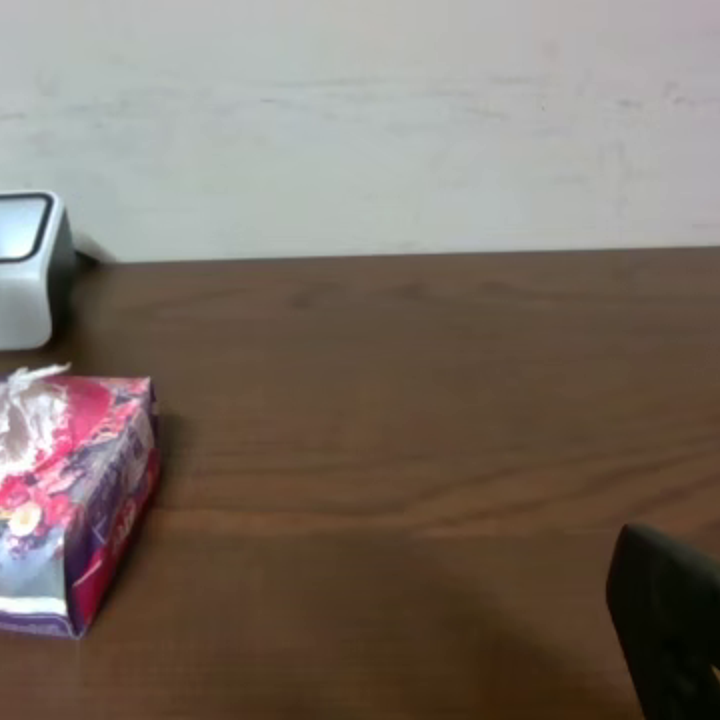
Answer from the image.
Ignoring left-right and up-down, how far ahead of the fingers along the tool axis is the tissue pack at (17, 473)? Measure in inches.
6 inches
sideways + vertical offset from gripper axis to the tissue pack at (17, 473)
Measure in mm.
Left: 110 millimetres; down: 90 millimetres
